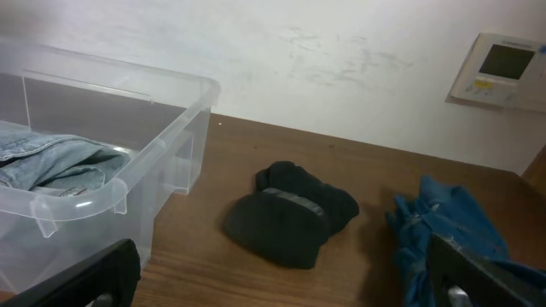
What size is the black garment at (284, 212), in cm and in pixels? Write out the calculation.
Actual size ≈ 10.2 cm
Edge pixels: (256, 191), (324, 241)
Size in pixels = √((324 − 256)² + (241 − 191)²) = 84 px
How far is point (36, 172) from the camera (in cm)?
31.0
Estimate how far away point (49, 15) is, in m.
0.561
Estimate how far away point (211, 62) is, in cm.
58.5
